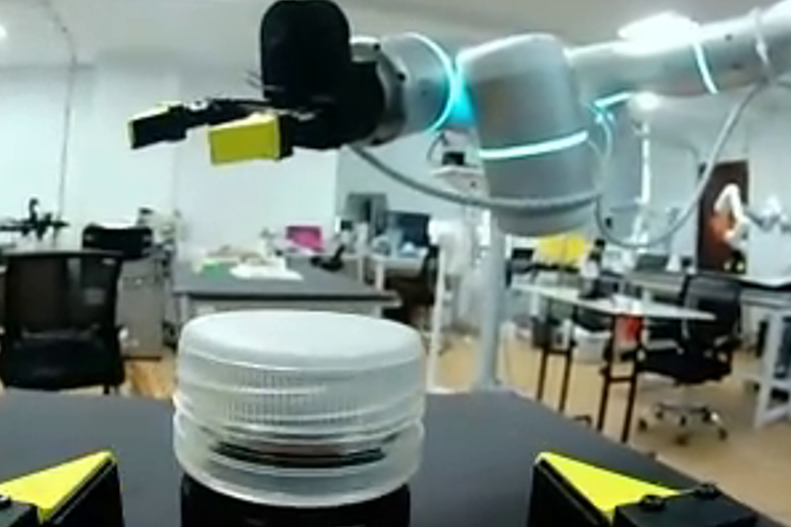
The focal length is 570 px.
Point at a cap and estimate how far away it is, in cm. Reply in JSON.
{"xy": [296, 392], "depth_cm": 6.8}
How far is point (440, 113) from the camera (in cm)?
45.1
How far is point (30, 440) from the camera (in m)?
0.450
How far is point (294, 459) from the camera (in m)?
0.068
